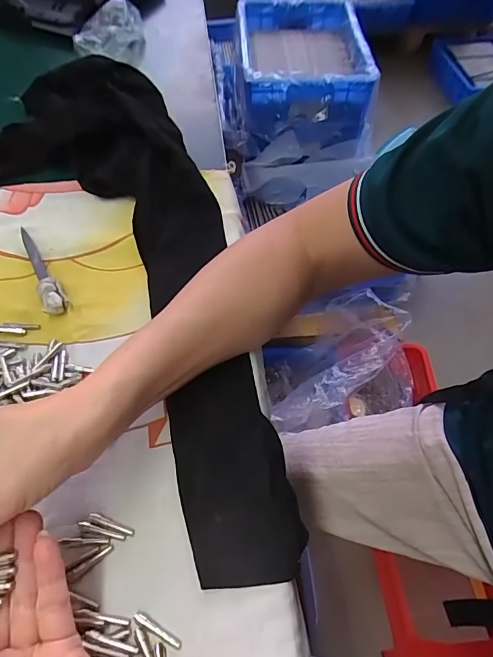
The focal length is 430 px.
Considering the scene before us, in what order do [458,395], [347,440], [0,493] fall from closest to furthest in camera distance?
[0,493] → [458,395] → [347,440]

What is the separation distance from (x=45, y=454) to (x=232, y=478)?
116 millimetres

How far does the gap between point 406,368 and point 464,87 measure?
3.993 ft

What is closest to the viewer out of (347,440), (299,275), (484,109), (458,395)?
(484,109)

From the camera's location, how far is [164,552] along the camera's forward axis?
25.4 centimetres

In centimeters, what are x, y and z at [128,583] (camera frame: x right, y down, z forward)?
(-6.8, 14.7, 24.7)

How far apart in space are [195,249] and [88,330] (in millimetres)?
109

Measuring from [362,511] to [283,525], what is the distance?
29.1 centimetres

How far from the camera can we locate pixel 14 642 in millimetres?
202

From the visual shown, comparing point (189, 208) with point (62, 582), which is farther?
point (189, 208)

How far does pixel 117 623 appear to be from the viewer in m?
0.235

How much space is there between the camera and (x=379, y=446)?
509 mm

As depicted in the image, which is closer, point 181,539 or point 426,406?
point 181,539

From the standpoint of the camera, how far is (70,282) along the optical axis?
364 millimetres

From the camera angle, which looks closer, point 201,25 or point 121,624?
point 121,624

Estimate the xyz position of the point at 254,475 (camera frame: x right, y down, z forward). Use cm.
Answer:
(0.5, 9.4, 27.2)

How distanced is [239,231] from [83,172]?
0.166 metres

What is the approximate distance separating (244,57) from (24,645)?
1.191m

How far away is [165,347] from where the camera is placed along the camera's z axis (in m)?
0.252

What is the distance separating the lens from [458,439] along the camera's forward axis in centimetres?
45.5

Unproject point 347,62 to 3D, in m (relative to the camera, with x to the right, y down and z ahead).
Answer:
(0.243, -0.639, 1.020)

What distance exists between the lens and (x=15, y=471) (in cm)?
19.6

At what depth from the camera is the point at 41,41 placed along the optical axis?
602 mm
